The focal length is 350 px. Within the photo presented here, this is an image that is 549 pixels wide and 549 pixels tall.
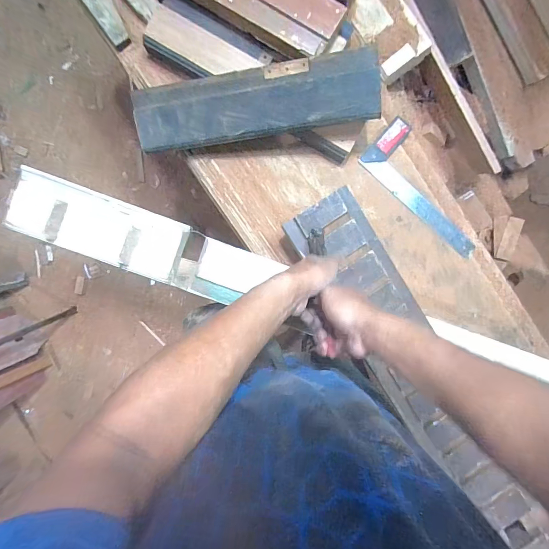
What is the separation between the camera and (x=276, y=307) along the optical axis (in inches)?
15.75

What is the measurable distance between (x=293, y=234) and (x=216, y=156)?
24.1 centimetres

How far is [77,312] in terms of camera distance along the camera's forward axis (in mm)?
1267

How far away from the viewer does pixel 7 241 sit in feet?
4.058

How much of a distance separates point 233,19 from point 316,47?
157 millimetres

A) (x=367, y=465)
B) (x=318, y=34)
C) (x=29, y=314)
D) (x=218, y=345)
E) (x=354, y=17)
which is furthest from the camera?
(x=29, y=314)

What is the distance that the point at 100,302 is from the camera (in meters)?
1.288

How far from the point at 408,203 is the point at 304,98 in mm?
302

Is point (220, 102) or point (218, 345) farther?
point (220, 102)

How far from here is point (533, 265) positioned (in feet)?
3.181

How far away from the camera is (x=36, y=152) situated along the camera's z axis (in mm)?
1247

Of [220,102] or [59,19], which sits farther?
[59,19]

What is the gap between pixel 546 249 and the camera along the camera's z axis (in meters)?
1.603

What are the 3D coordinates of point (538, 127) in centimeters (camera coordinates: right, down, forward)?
(64.0, -35.6, 85.4)

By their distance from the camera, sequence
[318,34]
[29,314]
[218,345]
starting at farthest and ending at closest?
[29,314] → [318,34] → [218,345]

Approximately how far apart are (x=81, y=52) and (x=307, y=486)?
1.580 m

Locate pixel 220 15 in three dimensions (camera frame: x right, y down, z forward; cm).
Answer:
(-9.8, -46.5, 63.2)

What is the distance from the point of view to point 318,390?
0.370 metres

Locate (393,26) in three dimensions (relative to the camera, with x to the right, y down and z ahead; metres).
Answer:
(0.235, -0.490, 0.696)

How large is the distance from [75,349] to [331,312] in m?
1.201

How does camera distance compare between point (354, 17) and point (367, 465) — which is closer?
point (367, 465)

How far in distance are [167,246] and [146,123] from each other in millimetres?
227

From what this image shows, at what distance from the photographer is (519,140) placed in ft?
2.868
